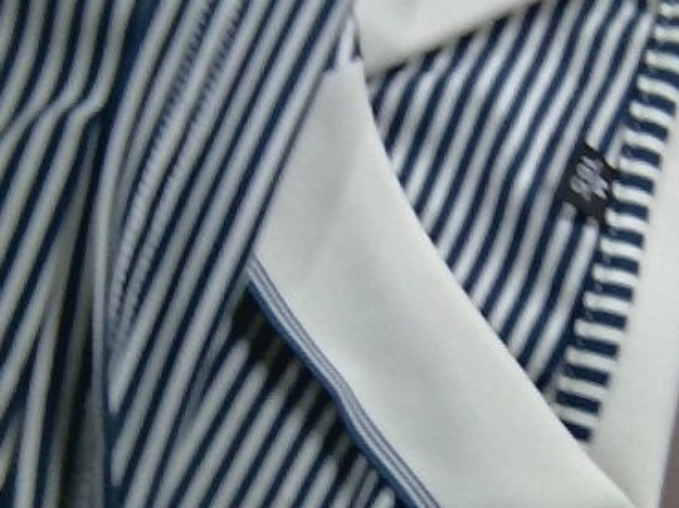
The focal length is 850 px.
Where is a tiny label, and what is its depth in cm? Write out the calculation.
Location: (584, 186)
Opposite edges: (565, 171), (609, 189)
Size in pixels = sqrt((609 - 565)^2 + (189 - 171)^2) = 48 px
Actual size ≈ 1.1 cm
Distance = focal length * actual size / size in pixels = 850 * 1.1 / 48 = 19.5 cm
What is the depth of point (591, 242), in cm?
19.8
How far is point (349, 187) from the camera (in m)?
0.195
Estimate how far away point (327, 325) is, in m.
0.191
